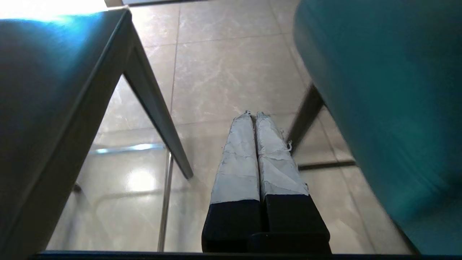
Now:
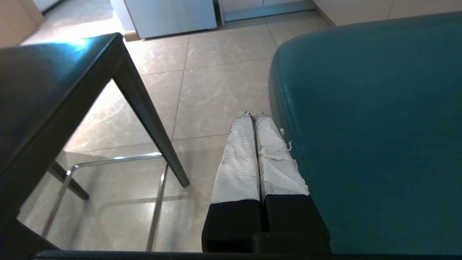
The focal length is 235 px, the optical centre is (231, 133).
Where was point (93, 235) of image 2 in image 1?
[90, 232]
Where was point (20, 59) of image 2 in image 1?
[3, 40]
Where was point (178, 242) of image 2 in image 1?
[185, 238]
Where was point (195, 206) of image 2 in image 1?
[201, 200]
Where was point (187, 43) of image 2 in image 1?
[178, 13]
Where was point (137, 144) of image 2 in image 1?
[130, 130]
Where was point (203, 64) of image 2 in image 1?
[198, 39]
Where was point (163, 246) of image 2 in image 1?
[170, 243]
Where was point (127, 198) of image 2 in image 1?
[125, 191]
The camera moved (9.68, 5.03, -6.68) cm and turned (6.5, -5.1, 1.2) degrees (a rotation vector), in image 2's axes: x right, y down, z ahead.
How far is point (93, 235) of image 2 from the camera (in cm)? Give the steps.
Match in image 1: (90, 232)
Lens distortion: small
Without the rotation = (90, 232) rotated by (-6.5, 5.1, -1.2) degrees = (113, 262)
Parallax in y = 262 - 235 = 27 px
Pixels from centre = 262 - 133 = 129 px
Depth = (focal length * move down - pixels from centre * move ahead) / parallax = (235 * 5.03 - 129 * (-6.68)) / 27 = (1182.05 - (-861.72)) / 27 = 2043.77 / 27 = 75.7 cm
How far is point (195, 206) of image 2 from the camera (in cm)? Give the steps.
Match in image 1: (201, 200)
Lens distortion: small
Without the rotation = (201, 200) rotated by (-6.5, 5.1, -1.2) degrees = (223, 230)
Parallax in x = 223 - 195 = 28 px
Pixels from centre = 223 - 231 = -8 px
Depth = (focal length * move right - pixels from centre * move ahead) / parallax = (235 * 9.68 - (-8) * (-6.68)) / 28 = (2274.8 - 53.44) / 28 = 2221.36 / 28 = 79.3 cm
